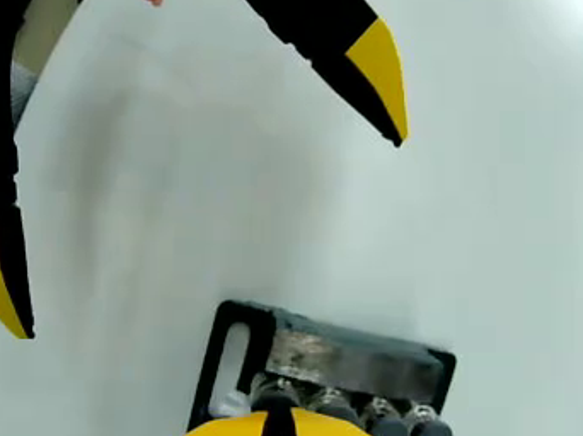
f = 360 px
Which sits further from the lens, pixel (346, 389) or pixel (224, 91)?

pixel (224, 91)

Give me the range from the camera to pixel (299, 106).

8.2 in

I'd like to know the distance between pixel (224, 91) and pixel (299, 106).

1.8 in

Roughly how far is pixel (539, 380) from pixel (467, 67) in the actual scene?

8.9 in

